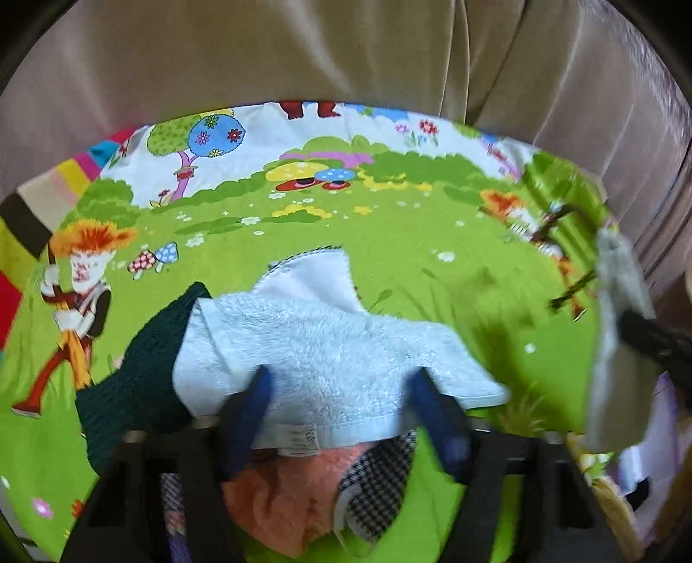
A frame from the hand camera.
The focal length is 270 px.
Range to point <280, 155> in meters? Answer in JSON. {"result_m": 0.368}
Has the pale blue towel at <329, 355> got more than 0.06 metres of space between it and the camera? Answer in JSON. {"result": true}
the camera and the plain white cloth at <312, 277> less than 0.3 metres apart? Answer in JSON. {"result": true}
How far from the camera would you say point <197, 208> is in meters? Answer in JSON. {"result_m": 0.274}
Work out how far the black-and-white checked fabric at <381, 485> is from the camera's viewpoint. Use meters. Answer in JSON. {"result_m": 0.106}
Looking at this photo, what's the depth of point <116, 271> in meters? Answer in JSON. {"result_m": 0.208}
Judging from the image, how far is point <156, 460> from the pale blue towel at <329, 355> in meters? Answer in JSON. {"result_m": 0.093}
